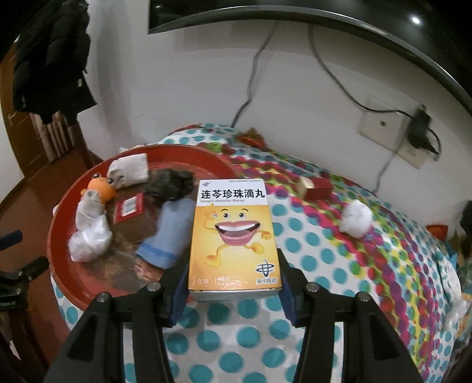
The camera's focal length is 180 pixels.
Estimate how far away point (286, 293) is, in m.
0.082
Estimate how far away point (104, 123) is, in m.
0.888
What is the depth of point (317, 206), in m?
0.295
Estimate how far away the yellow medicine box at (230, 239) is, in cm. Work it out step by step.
True span ≈ 5.0 cm
Endpoints: (192, 240), (274, 238)
Span in pixels = √((274 - 192)² + (240 - 238)²) = 82 px
Distance = focal length × true span / span in pixels = 180 × 5.0 / 82 = 11.0 cm
